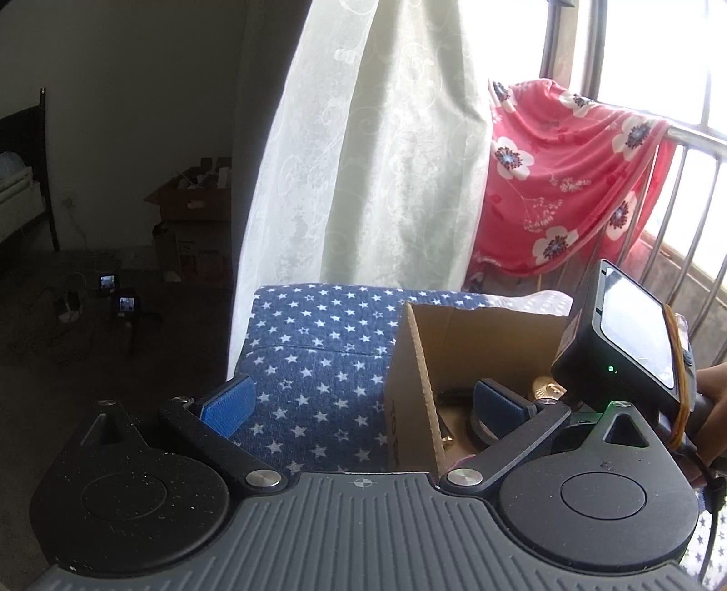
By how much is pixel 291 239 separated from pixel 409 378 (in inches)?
14.37

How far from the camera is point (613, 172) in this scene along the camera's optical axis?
37.20 inches

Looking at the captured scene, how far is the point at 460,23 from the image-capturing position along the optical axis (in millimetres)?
754

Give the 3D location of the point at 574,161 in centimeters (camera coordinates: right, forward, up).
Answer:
(82.6, 108.4, 54.9)

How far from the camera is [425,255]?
1157 mm

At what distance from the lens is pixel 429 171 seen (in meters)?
0.999

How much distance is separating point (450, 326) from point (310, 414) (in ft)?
0.502

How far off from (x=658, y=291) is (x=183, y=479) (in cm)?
135.9

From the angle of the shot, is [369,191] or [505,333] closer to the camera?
[505,333]

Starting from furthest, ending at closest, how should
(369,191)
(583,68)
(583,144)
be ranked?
(583,68)
(583,144)
(369,191)

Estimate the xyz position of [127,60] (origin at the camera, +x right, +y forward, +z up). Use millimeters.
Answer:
(-1119, 999, 1126)

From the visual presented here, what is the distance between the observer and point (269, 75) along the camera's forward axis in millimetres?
189

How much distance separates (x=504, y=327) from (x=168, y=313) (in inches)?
45.21

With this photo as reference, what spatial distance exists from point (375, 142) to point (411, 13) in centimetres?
43.4

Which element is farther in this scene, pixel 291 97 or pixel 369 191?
pixel 369 191

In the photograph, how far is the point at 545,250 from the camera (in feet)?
4.130

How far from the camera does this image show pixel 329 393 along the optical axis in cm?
32.9

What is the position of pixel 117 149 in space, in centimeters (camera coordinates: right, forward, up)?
(-120.6, 121.4, 73.4)

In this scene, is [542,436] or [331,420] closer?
[542,436]

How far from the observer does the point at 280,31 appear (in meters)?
0.173

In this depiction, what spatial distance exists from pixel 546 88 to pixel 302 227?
1.428 meters

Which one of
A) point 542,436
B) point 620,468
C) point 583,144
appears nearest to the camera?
point 620,468

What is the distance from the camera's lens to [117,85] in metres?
1.050
